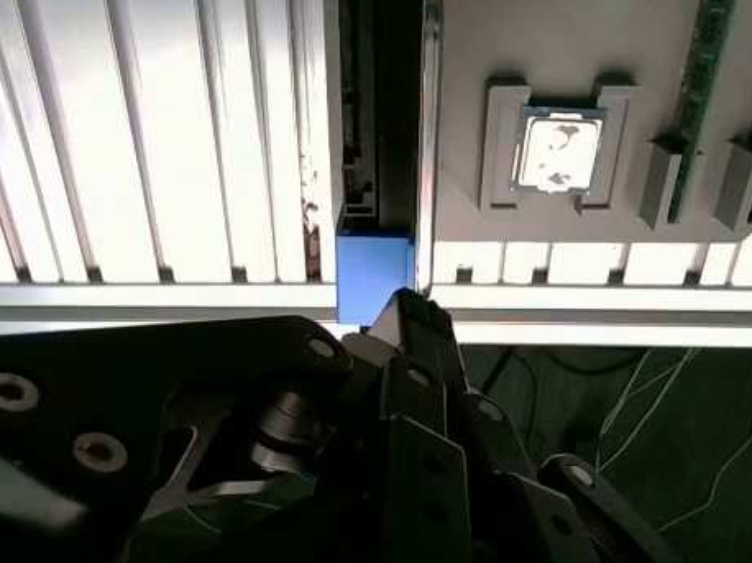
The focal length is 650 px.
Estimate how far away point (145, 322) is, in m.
0.365
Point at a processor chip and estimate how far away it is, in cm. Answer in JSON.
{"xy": [559, 151], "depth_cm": 28.8}
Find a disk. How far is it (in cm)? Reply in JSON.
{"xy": [381, 135], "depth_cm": 15.8}
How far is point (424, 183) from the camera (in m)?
0.166
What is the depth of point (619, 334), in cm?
35.8
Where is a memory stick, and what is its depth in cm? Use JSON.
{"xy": [706, 71], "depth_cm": 26.0}
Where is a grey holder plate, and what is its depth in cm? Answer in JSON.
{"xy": [498, 36], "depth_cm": 27.4}
